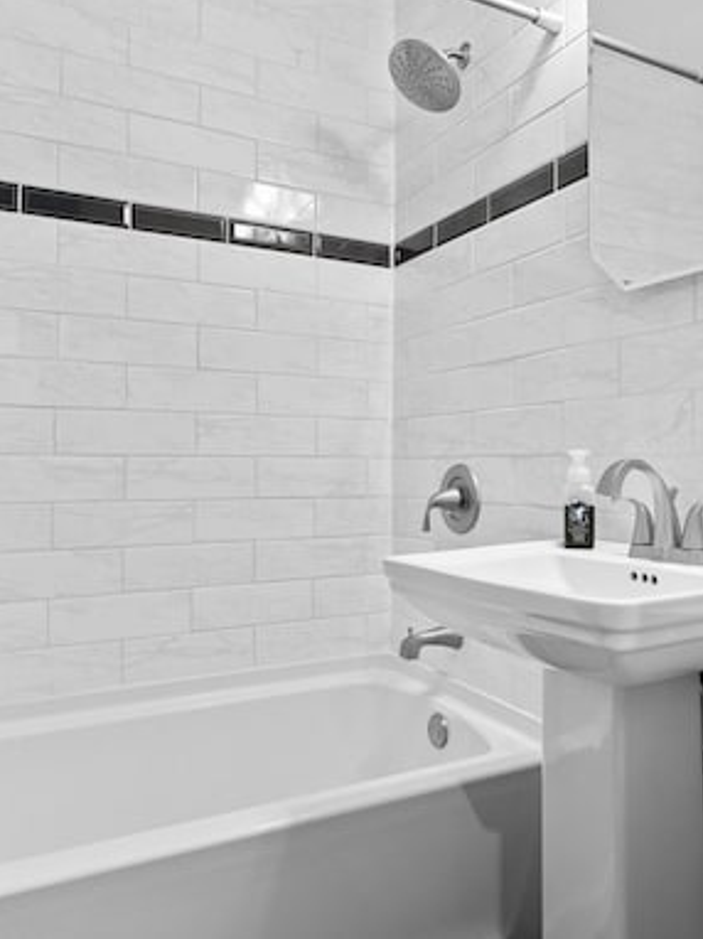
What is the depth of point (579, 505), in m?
1.547
